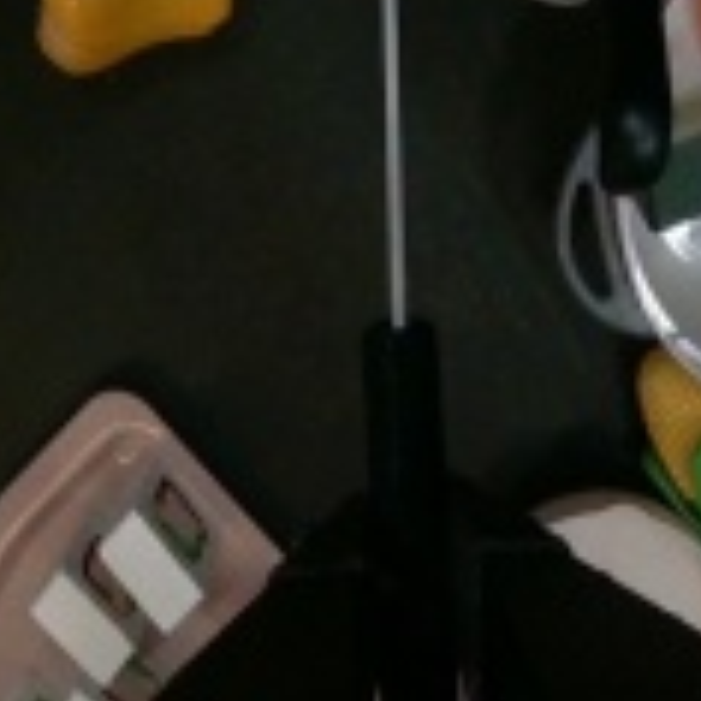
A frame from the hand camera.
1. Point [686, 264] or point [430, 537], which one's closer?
Point [430, 537].
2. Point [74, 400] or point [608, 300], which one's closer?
Point [608, 300].
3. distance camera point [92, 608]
About 0.343 metres.
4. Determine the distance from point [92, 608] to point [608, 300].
About 0.202 metres.
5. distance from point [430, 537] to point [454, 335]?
About 0.225 metres.
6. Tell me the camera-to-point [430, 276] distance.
About 0.342 metres.
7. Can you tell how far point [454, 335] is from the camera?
About 0.348 metres.
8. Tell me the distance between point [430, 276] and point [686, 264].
About 0.090 metres.
